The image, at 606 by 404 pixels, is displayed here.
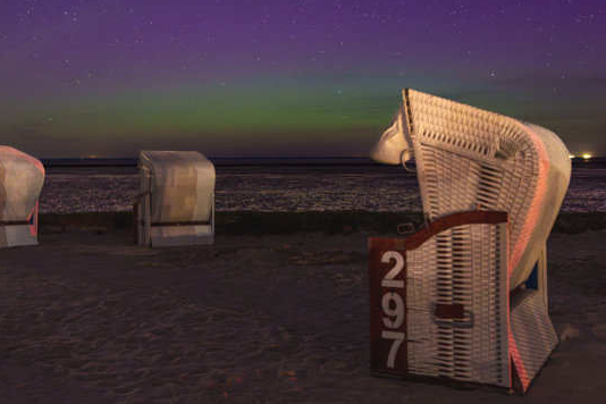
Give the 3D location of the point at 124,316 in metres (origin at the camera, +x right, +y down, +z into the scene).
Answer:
(-2.31, 1.47, 6.94)

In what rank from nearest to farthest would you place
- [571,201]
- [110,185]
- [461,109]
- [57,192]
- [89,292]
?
[461,109]
[89,292]
[571,201]
[57,192]
[110,185]

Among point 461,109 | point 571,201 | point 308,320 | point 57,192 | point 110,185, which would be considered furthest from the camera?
point 110,185

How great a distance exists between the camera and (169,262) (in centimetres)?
1136

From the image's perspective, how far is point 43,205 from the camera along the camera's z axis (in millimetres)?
30952

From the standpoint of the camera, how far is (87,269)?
1028 cm

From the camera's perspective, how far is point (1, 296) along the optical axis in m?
7.93

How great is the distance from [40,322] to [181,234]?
278 inches

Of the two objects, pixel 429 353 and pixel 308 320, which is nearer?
pixel 429 353

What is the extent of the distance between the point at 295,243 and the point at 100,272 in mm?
5639

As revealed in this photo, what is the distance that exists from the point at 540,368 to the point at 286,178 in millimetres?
62614

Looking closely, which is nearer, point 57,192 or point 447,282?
point 447,282

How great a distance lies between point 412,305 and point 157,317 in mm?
3775

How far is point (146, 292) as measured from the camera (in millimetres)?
8369

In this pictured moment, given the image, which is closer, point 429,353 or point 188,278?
point 429,353

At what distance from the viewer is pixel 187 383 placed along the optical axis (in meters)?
4.71

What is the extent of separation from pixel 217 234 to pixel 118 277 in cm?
673

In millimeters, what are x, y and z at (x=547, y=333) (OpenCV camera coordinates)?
(2408, 1288, 5279)

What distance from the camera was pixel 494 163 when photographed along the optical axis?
4083 mm

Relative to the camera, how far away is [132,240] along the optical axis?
14.8m

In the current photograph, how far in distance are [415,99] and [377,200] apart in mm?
30668

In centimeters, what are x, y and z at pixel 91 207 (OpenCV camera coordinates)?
(-1229, 28, 3097)

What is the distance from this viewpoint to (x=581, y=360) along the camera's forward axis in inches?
199
